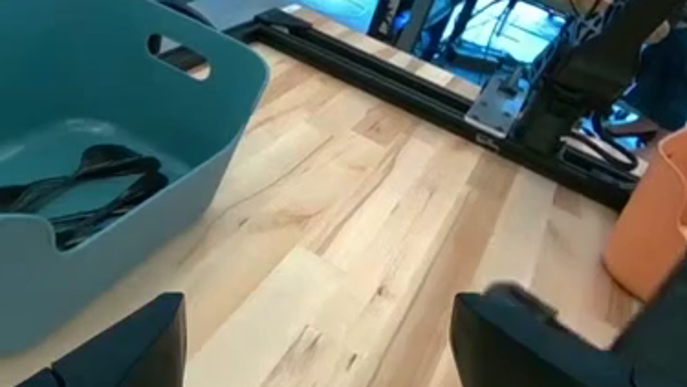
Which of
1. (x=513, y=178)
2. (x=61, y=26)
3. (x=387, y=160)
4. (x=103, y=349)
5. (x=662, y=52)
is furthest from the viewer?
(x=662, y=52)

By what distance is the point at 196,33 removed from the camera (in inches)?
17.14

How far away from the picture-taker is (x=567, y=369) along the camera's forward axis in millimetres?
77

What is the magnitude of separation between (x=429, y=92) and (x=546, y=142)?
5.99 inches

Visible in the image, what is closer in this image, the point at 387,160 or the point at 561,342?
the point at 561,342

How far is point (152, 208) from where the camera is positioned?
0.333 metres

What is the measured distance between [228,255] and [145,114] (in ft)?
0.476

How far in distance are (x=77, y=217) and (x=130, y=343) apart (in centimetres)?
35.0

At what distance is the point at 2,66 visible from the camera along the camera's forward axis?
0.394 metres

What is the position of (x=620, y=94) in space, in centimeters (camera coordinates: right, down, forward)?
(27.3, -9.8, 63.6)

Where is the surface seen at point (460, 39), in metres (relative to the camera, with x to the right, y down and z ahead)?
(0.548, -0.737, 2.976)

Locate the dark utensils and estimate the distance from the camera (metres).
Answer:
[50,187], 0.403 metres

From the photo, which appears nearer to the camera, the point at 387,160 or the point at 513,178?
the point at 387,160

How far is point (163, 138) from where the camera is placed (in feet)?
1.559

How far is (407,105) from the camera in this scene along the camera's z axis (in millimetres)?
725

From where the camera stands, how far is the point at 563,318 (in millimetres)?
497

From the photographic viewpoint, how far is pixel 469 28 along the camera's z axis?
10.412 feet

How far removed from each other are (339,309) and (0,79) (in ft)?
0.954
